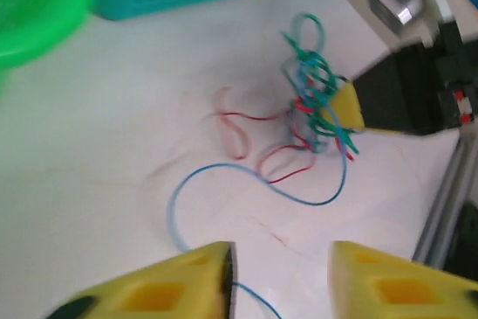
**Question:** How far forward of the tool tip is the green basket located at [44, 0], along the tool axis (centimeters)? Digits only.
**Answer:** 10.3

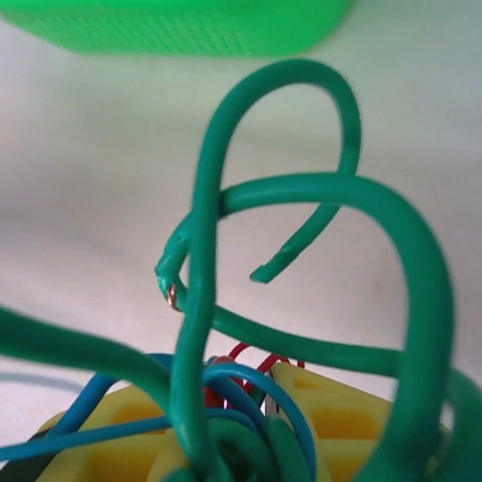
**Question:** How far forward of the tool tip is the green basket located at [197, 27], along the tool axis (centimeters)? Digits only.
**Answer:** 14.0

